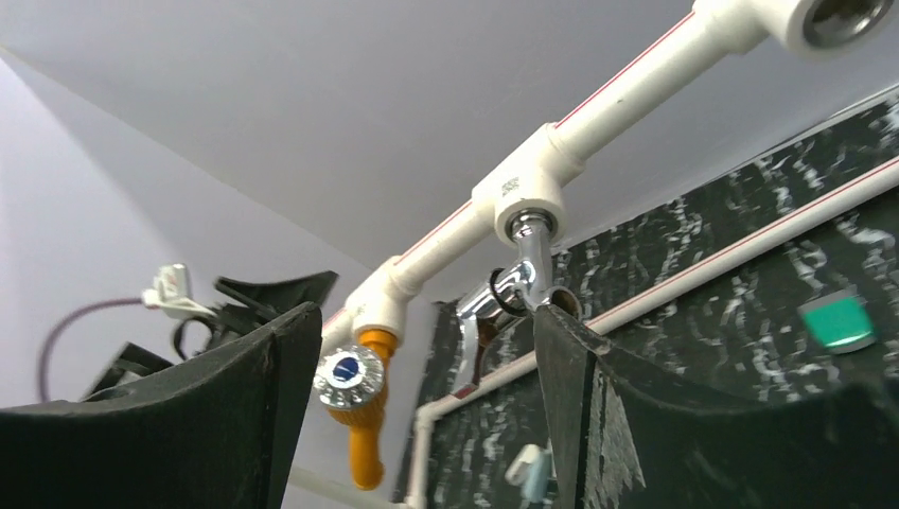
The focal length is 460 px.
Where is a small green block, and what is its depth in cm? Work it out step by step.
Pixel: (838, 322)
Edge pixels: (826, 296), (849, 351)
Apparent size = sqrt((849 - 826)^2 + (351 - 296)^2) = 60 px
True size: about 5.4 cm
Depth = focal length * true size / apparent size = 460 * 5.4 / 60 = 41.4 cm
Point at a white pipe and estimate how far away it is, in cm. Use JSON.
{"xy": [878, 180], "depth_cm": 45.9}
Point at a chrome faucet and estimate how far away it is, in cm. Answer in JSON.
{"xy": [516, 291], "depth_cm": 21.5}
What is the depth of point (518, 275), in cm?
21.4
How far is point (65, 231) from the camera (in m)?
0.734
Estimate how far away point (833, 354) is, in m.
0.430
